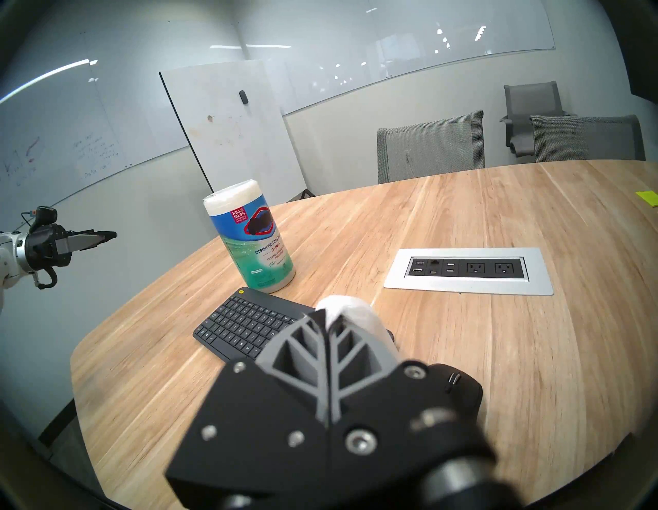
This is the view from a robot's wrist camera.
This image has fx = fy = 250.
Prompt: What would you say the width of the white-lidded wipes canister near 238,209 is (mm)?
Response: 102 millimetres

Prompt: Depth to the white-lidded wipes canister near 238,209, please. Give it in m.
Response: 0.424 metres

